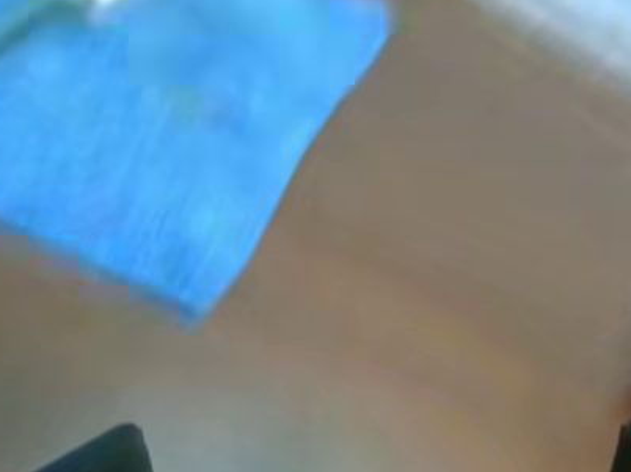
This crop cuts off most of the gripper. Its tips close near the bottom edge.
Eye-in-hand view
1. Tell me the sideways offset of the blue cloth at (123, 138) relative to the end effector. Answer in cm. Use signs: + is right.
-13.8
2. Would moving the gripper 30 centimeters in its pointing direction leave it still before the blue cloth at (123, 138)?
No
